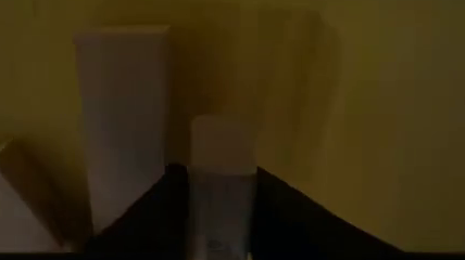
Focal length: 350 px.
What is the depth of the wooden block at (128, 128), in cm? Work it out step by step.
Actual size ≈ 2.3 cm
Endpoints: (84, 130), (165, 127)
Apparent size = √((165 - 84)² + (130 - 127)²) = 81 px
Depth = focal length · actual size / apparent size = 350 · 2.3 / 81 = 9.9 cm
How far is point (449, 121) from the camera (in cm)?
12.2
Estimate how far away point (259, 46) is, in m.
0.110
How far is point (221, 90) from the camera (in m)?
0.116
